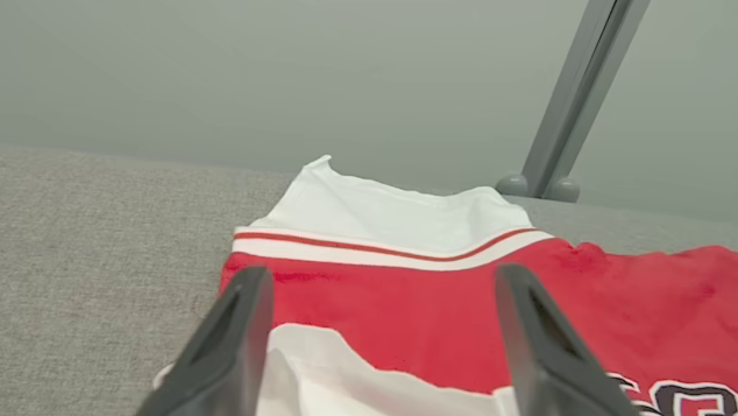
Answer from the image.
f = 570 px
Q: Find the distance between the point at (x=54, y=394) and the camera.
[A] 39.4 centimetres
[B] 18.2 centimetres
[C] 85.2 centimetres
A: B
Q: Work out how far the point at (x=665, y=337) is from the point at (x=618, y=290).
A: 2.9 centimetres
Q: I want the one farther from the camera, the point at (x=470, y=328) or the point at (x=118, y=185).
[A] the point at (x=470, y=328)
[B] the point at (x=118, y=185)
A: B
Q: Let me know how far beyond the point at (x=618, y=290) the point at (x=456, y=103) sits along the viewing direction.
[A] 61.1 centimetres
[B] 36.2 centimetres
[C] 103.0 centimetres
A: B
Q: is the point at (x=665, y=337) behind the point at (x=614, y=223) depth-wise
[A] Yes
[B] No
A: B
